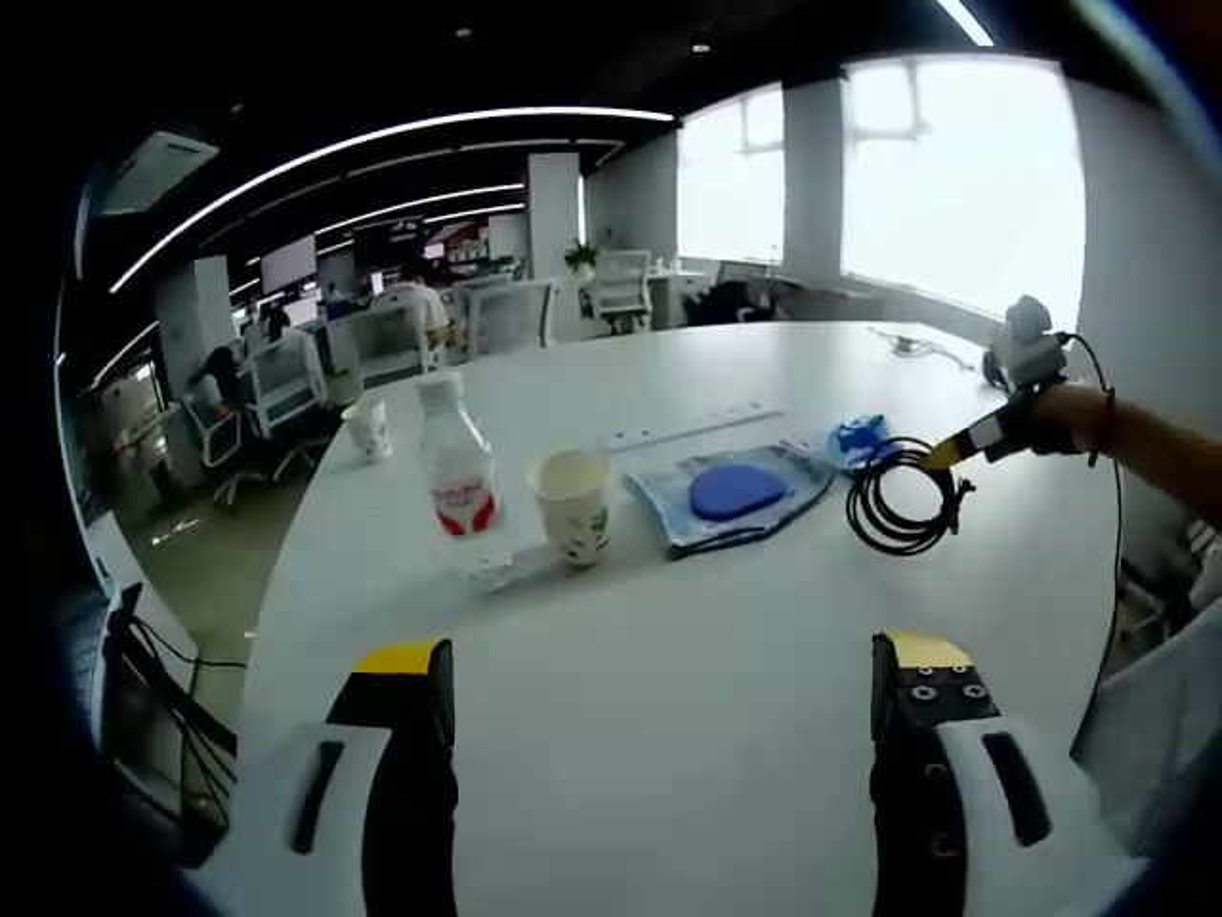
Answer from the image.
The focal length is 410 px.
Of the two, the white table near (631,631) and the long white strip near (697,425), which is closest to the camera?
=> The white table.
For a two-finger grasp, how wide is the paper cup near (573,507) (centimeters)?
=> Approximately 5.2 centimeters.
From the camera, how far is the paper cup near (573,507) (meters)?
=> Approximately 0.293 meters.
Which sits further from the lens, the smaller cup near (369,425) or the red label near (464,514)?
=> The smaller cup.
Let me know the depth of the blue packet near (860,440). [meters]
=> Approximately 0.479 meters.
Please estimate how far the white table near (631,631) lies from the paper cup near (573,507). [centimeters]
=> Approximately 10.0 centimeters.
